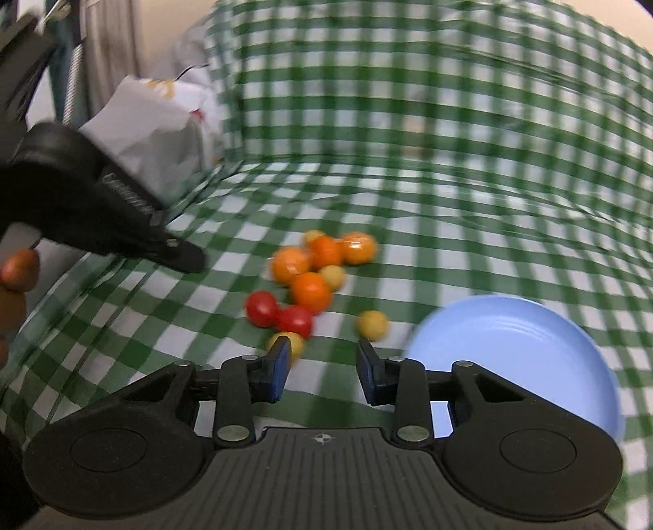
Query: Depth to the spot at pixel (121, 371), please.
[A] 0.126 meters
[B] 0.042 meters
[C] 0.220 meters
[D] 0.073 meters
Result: [C]
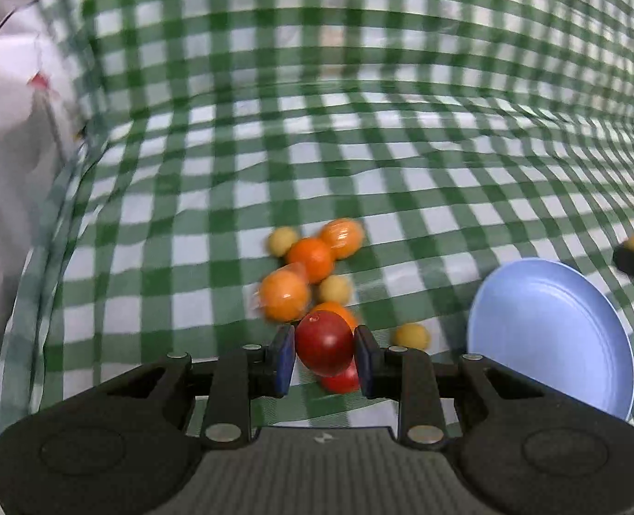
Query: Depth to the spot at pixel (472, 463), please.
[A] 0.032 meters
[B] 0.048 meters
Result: [B]
